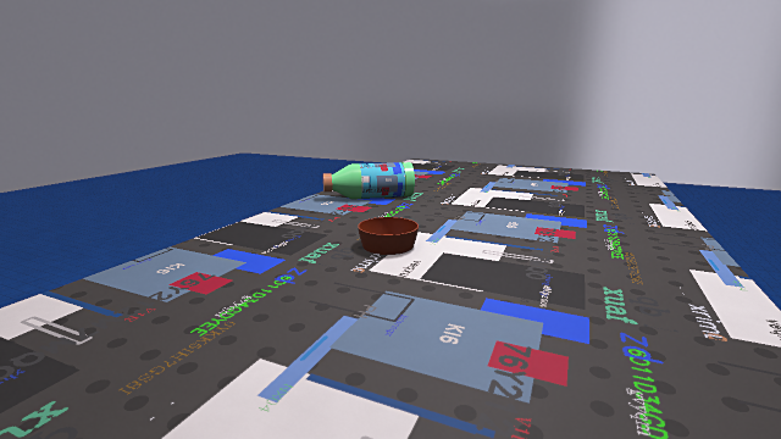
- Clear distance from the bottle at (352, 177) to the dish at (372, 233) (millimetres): 171
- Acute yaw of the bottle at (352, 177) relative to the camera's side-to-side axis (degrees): 12
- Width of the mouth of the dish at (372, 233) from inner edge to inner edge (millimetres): 66
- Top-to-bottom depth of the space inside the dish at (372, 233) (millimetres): 20
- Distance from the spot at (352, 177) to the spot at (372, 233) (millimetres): 234
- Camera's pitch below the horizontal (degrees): 17
